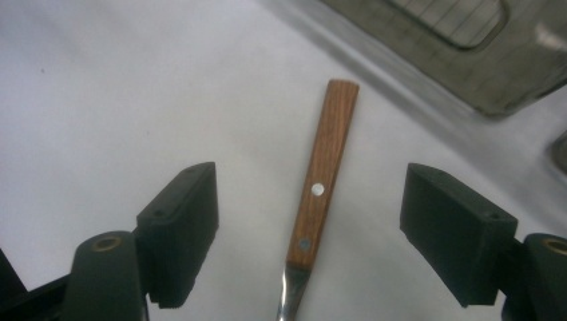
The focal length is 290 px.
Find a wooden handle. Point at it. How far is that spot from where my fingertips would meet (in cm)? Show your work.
Where the fingertips would meet: at (306, 177), depth ≈ 11.2 cm
Wooden handle: at (324, 157), depth ≈ 14.5 cm
Forward = object depth - fingertip depth = 14.5 - 11.2 = 3.3 cm
Right of the fingertips ≈ 1.2 cm
Down from the fingertips ≈ -0.8 cm
Distance = √(forward² + right² + down²) = √(3.3² + 1.2² + (-0.8)²) = 3.6 cm
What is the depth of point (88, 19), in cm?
19.6
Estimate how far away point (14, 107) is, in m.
0.19
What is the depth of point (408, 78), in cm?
16.1
